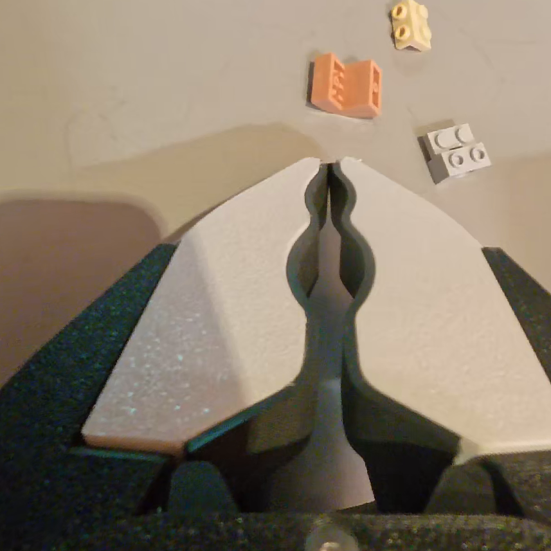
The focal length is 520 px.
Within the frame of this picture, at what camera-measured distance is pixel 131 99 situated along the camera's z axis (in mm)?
148

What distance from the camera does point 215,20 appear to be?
0.508 feet

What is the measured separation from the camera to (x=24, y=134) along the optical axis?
0.466ft

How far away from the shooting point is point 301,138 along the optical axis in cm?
15.5

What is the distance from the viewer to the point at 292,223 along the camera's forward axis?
0.101 metres
